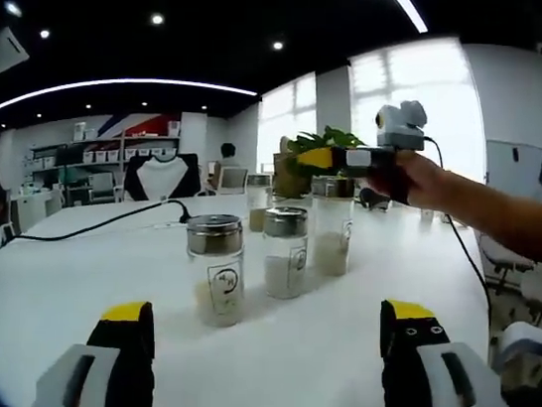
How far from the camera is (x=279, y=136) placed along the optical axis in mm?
3800

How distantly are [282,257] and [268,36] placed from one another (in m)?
3.292

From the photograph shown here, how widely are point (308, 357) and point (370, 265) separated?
7.87 inches

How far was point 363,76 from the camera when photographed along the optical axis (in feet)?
7.348

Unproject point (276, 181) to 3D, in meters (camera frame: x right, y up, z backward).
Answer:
(0.031, 0.128, -1.196)

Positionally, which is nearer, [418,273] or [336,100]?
[418,273]

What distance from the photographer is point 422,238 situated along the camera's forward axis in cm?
39.9

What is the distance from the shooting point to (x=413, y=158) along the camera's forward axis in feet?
0.719

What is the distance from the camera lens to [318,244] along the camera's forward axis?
25.2 cm

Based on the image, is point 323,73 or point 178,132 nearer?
point 323,73

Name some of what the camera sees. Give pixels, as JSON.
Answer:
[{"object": "potted plant", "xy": [325, 141]}, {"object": "black cable", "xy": [94, 226]}, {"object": "white table", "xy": [54, 274]}]

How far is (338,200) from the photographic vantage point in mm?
236

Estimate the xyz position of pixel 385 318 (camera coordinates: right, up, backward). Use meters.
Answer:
(0.059, -0.058, -0.083)

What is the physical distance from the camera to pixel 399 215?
707 millimetres

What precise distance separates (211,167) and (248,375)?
313.2cm

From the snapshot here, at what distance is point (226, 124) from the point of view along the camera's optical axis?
5.457 m

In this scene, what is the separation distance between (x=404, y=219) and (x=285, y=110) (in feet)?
11.403

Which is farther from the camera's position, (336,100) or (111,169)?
(111,169)
